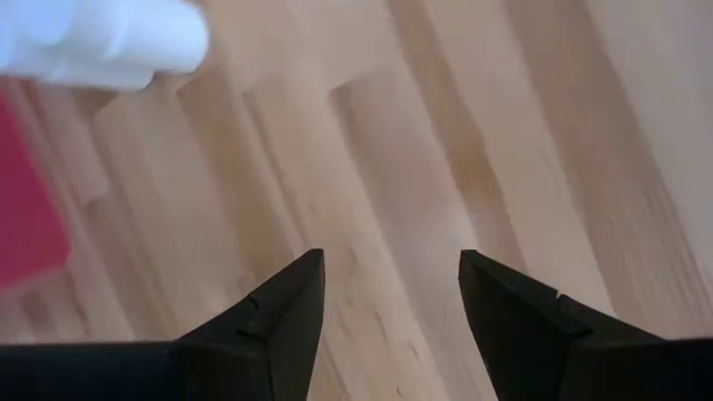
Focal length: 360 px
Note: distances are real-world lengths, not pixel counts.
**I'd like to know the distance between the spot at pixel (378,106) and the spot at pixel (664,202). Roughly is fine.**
5 inches

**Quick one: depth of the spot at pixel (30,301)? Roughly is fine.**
12 inches

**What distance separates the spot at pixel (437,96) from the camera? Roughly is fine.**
6 inches

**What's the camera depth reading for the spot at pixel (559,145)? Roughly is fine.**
6 inches

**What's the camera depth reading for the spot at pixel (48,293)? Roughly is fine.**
12 inches

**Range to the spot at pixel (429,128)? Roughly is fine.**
7 inches

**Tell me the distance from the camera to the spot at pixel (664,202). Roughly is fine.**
6 inches

